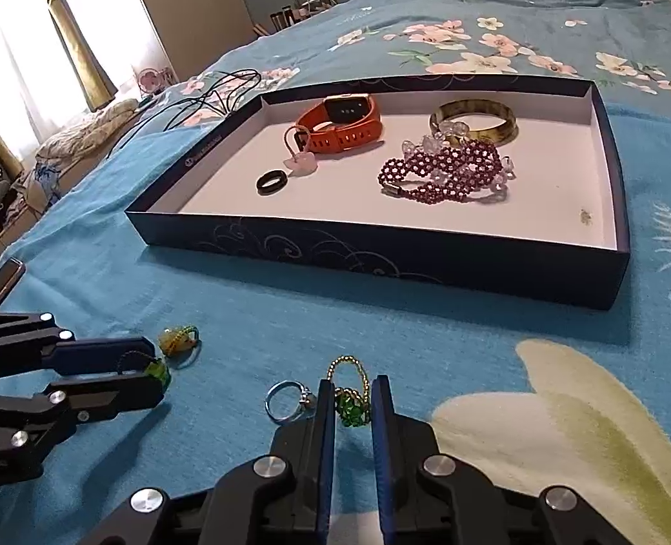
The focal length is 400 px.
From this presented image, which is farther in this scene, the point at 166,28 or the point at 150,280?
the point at 166,28

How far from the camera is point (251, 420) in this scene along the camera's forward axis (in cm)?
14.9

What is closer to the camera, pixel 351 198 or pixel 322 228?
pixel 322 228

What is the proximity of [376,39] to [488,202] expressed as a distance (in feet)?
1.99

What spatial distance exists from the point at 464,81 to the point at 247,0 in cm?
297.3

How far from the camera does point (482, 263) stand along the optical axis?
0.15 m

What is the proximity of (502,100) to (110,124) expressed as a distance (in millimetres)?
2289

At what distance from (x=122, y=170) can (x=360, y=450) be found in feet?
1.49

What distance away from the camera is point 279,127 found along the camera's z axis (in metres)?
0.35

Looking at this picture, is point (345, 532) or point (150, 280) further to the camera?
point (150, 280)

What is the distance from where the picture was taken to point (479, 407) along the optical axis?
125 millimetres

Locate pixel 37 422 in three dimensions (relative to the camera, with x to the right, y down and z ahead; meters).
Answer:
(-0.119, 0.057, 0.115)

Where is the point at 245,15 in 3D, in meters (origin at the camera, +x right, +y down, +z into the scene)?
(-0.688, -1.937, 2.476)

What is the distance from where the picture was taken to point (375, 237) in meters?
0.17

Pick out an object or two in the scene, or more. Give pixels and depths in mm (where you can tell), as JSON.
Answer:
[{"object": "gold-chain green-stone ring", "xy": [351, 393]}, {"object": "tray", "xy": [374, 261], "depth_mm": 177}]

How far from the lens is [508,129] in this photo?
9.24 inches

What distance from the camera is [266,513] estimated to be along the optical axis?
68mm

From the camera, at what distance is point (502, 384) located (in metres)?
0.13
